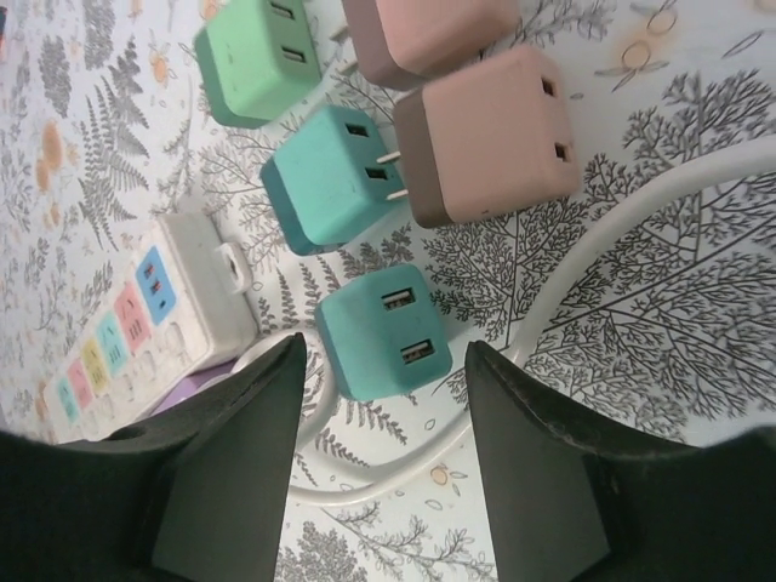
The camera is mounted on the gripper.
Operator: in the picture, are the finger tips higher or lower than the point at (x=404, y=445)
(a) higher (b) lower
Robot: (a) higher
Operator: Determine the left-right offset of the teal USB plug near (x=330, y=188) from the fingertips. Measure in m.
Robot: left 0.019 m
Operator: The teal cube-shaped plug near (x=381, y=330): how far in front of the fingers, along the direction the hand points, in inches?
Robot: 0.3 in
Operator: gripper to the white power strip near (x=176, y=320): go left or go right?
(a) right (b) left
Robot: (b) left
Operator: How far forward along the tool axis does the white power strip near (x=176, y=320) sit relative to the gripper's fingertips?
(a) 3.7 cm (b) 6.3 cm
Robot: (b) 6.3 cm
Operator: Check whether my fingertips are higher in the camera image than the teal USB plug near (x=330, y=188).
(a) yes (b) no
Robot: (b) no
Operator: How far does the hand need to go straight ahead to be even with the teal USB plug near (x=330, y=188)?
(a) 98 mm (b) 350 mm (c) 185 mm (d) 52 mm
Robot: (d) 52 mm
